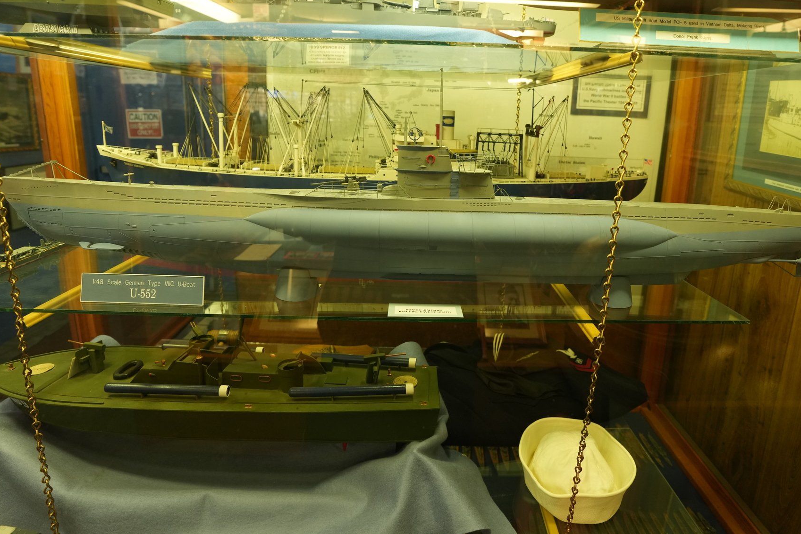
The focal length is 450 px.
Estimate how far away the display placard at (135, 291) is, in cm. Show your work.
Edge pixels: (80, 287), (203, 291)
Real span: about 18.8 cm
Span in the image = sqrt((203 - 80)^2 + (291 - 287)^2) = 123 px
Distance from the camera = focal length * real span / span in the image = 450 * 18.8 / 123 = 68.8 cm
